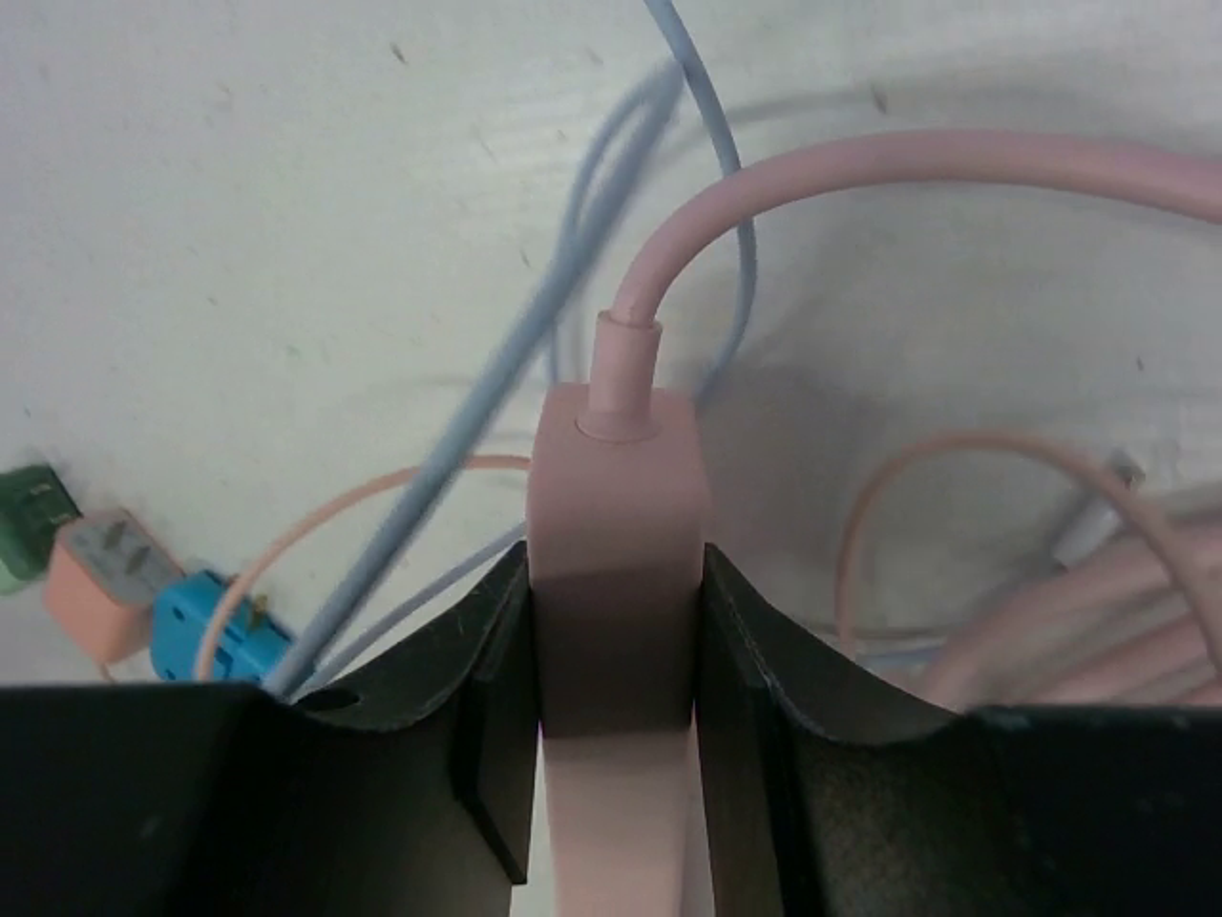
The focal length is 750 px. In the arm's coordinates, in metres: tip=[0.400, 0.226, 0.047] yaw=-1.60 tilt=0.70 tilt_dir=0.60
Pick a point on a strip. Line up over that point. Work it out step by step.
Strip: pixel (615, 478)
Where the gripper would land: (684, 505)
Error right in the picture ~ 0.012 m (measured in the arm's xy plane; from this camera angle, the point appears left of the landing spot)
Error up in the picture ~ 0.027 m
Picture right, in the arm's axes = (cos(yaw), sin(yaw)) = (cos(-1.60), sin(-1.60)) = (-0.029, -1.000)
Picture up, in the arm's axes = (-sin(yaw), cos(yaw)) = (1.000, -0.029)
Move = error right * picture right + error up * picture up = 0.012 * (-0.029, -1.000) + 0.027 * (1.000, -0.029) = (0.027, -0.013) m
Target = tip + move = (0.400, 0.226) + (0.027, -0.013) = (0.427, 0.213) m
Length of the move = sqrt(0.027**2 + (-0.013)**2) = 0.030 m
Lined up before moving (within 0.02 m)? 0.030 >= 0.02, so no
